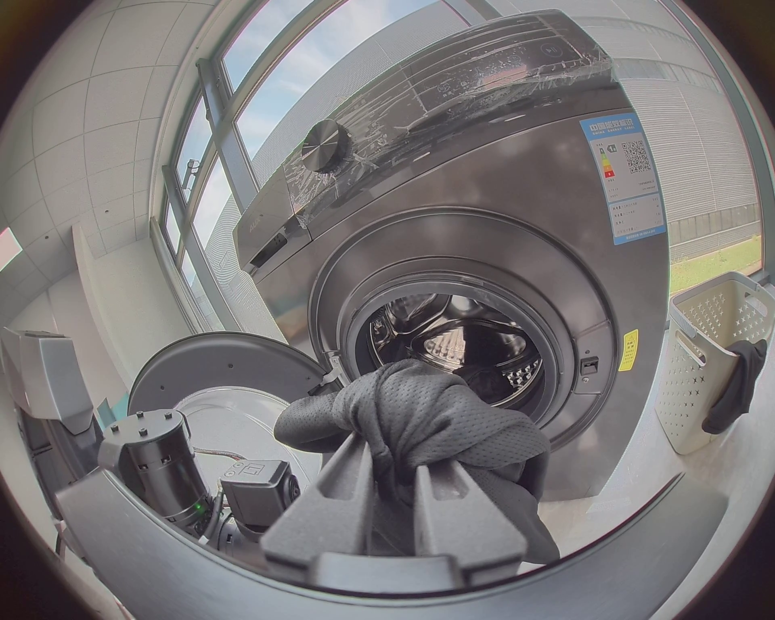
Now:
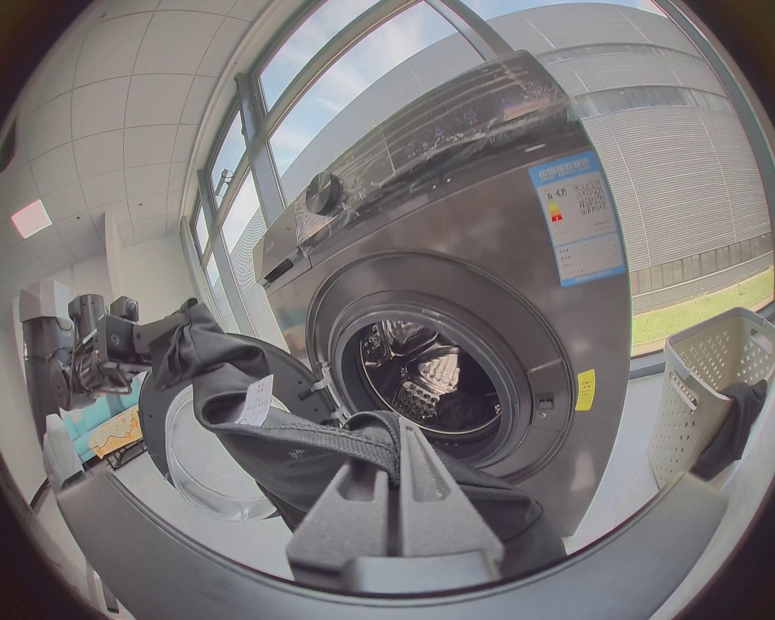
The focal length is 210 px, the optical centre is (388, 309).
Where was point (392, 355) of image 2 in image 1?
[396, 334]
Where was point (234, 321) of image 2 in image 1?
[218, 319]
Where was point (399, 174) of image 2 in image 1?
[432, 115]
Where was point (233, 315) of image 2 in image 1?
[215, 313]
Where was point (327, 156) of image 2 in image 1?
[298, 134]
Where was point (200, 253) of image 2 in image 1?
[173, 253]
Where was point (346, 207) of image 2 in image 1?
[360, 158]
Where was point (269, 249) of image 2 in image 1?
[253, 227]
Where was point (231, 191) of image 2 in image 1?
[199, 182]
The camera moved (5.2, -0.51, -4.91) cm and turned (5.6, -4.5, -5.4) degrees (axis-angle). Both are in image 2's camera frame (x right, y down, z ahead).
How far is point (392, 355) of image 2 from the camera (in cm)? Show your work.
Same point in image 1: (396, 334)
Lens distortion: small
With the camera's turn undone = (396, 334) rotated by (-5.6, 4.5, 5.4) degrees = (409, 357)
Parallax in x = 409 - 392 = 17 px
Pixels from centre = 409 - 388 = 21 px
Depth = (focal length × move right - pixels from centre × move ahead) / parallax = (210 × 5.2 - 21 × (-4.91)) / 17 = (1092 - (-103.11)) / 17 = 1195.11 / 17 = 70.3 cm
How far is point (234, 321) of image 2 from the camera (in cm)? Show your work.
Same point in image 1: (218, 319)
Lens distortion: too large to triangulate
Estimated depth ≈ 235.0 cm
